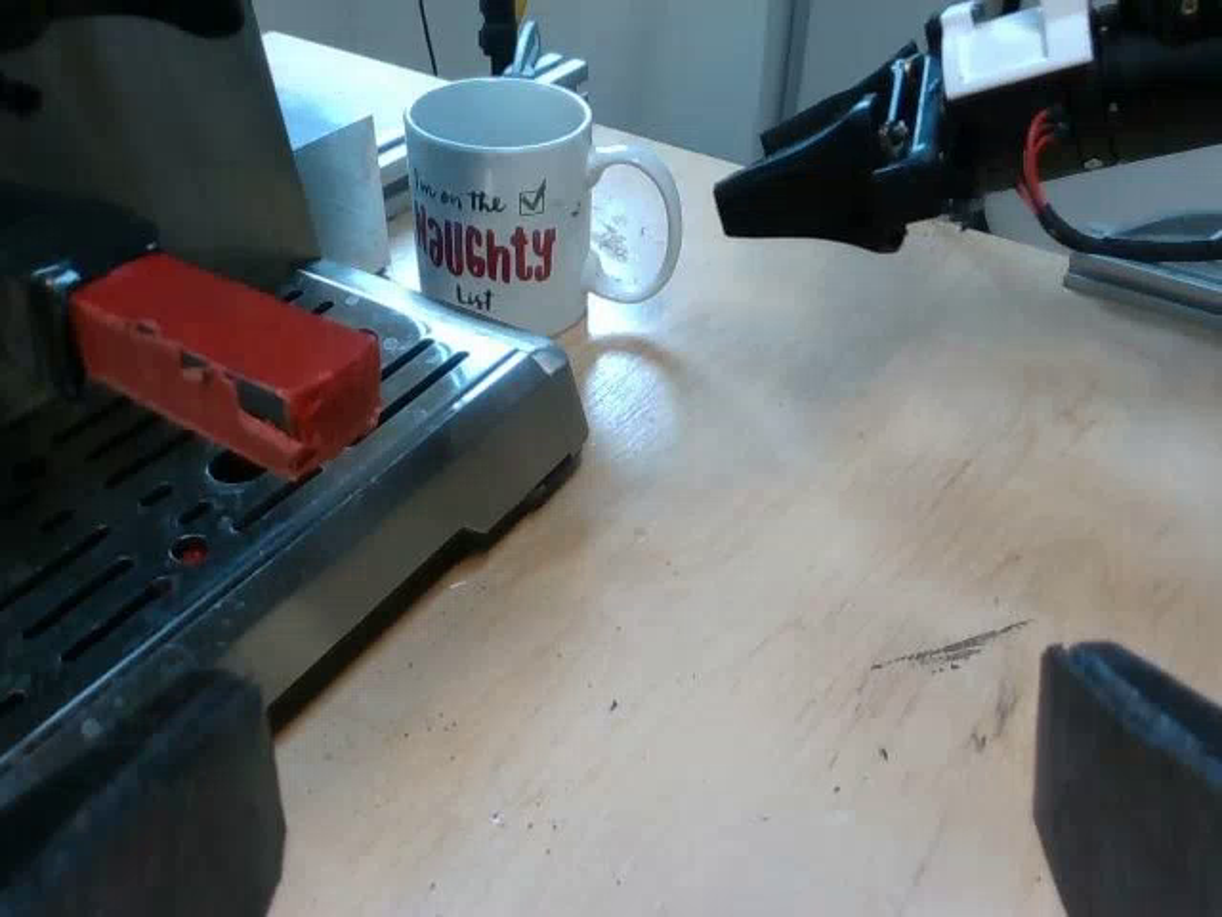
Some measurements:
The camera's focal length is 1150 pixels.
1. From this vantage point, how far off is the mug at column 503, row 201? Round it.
49 centimeters
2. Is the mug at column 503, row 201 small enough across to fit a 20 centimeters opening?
yes
